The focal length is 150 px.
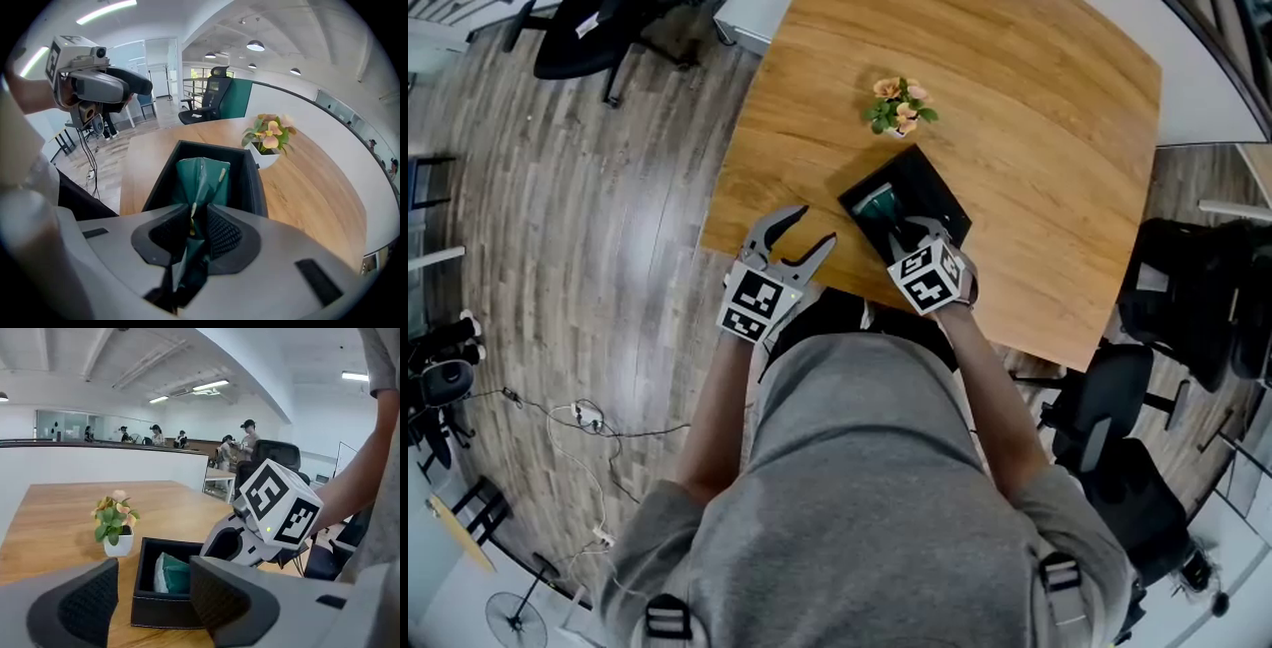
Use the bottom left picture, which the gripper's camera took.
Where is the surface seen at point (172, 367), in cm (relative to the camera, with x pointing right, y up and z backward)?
(-55.1, 341.7, -362.4)

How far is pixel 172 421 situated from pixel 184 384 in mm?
1469

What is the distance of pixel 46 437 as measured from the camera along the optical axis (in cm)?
312.0

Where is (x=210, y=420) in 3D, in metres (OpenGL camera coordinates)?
(0.436, 2.253, -5.079)

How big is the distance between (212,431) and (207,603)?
534.6cm

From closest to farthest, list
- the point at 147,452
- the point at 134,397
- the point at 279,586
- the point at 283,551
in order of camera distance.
the point at 279,586 → the point at 283,551 → the point at 147,452 → the point at 134,397

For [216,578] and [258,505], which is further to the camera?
[258,505]

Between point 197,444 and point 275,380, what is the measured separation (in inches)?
123.89

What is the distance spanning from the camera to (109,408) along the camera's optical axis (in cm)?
431.1

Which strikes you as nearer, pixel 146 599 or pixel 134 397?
pixel 146 599

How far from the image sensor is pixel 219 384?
365.2 centimetres

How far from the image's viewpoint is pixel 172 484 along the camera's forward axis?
1072 millimetres

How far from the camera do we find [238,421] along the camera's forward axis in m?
4.610

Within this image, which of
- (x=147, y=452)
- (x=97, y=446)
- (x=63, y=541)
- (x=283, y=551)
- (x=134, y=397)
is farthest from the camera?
(x=134, y=397)

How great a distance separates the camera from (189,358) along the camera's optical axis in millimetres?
3246

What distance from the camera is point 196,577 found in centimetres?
10.1

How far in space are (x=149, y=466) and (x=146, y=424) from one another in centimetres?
516.6

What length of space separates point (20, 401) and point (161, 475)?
217.31 inches

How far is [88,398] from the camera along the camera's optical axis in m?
3.717

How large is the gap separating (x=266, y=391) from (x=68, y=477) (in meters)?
2.896

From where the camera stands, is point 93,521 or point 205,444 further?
point 205,444

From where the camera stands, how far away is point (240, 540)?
0.734 ft

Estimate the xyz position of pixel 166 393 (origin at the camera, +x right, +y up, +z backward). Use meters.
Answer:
(-1.044, 3.383, -4.849)
